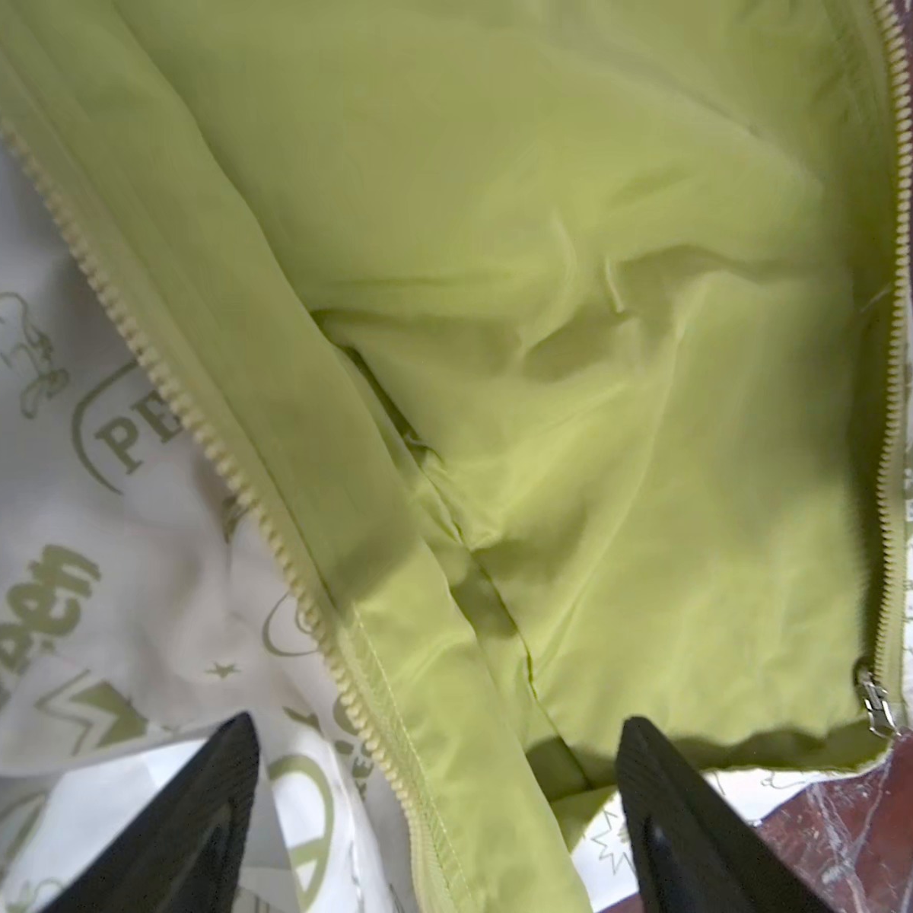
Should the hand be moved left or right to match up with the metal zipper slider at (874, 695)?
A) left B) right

B

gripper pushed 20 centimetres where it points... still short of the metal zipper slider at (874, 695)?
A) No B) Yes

A

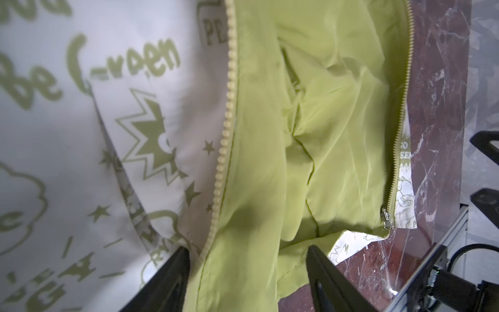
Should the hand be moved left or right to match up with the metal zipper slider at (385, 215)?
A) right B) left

A

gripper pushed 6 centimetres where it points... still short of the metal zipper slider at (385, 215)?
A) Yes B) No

A

